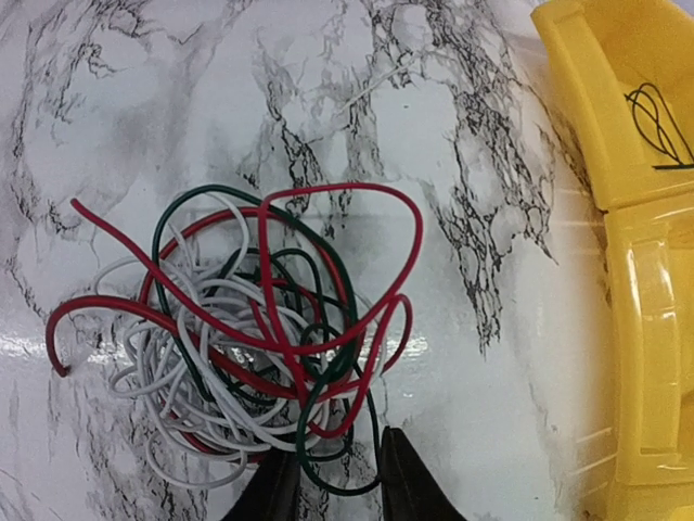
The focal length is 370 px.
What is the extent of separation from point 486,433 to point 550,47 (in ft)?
0.62

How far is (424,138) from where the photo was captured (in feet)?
0.51

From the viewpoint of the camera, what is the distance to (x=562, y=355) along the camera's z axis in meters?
0.14

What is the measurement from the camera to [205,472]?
11.4 centimetres

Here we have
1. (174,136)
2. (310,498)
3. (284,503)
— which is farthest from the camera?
(174,136)

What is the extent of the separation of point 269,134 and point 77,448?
5.81 inches

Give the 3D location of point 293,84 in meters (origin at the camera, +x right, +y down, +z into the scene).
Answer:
(-0.020, -0.076, 0.151)

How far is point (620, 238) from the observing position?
125 mm

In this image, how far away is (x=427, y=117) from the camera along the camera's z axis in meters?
0.16

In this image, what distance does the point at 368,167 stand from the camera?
14.8cm

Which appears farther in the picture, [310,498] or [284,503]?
[310,498]

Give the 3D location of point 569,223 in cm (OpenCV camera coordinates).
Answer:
(11.4, -1.7, 16.0)

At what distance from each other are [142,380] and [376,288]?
0.09m

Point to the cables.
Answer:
(249,337)

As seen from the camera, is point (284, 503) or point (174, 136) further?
point (174, 136)

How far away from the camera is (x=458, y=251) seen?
0.15m

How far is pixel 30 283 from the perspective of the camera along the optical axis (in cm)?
11.6

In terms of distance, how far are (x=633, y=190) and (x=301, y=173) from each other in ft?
0.46
